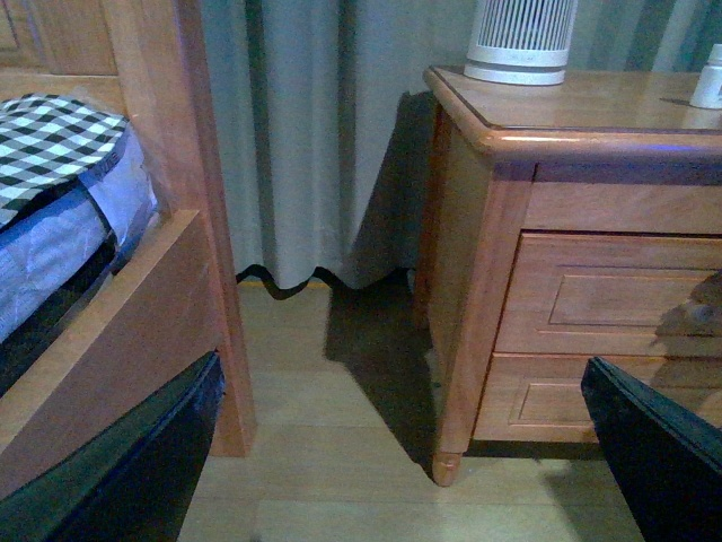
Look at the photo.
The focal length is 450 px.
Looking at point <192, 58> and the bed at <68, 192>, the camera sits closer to the bed at <68, 192>.
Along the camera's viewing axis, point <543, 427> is 595 mm out.
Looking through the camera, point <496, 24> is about 552 mm away.
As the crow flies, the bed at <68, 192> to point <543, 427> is 588 mm.
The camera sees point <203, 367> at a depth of 91 mm.
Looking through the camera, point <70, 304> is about 302 mm away.
